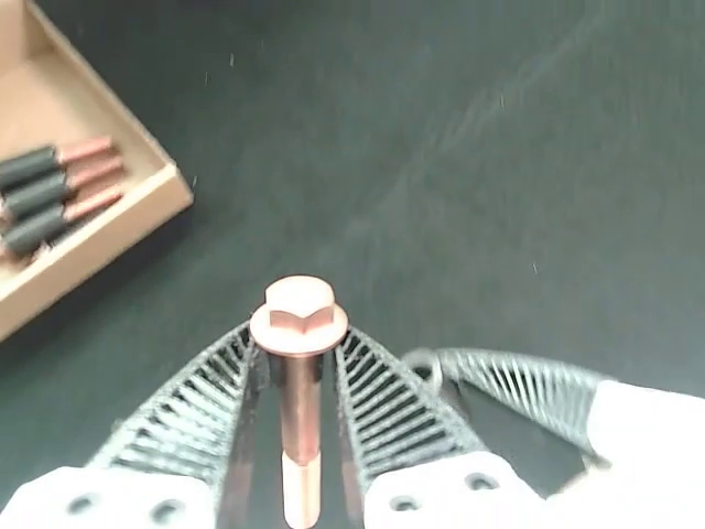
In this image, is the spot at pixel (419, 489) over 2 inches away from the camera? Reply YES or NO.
YES.

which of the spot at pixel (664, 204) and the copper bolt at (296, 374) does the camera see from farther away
The spot at pixel (664, 204).

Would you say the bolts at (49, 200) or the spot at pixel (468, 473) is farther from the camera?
The bolts at (49, 200).

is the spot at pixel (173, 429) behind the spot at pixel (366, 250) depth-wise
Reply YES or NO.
NO.

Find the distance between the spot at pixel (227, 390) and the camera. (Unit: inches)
3.9 inches.

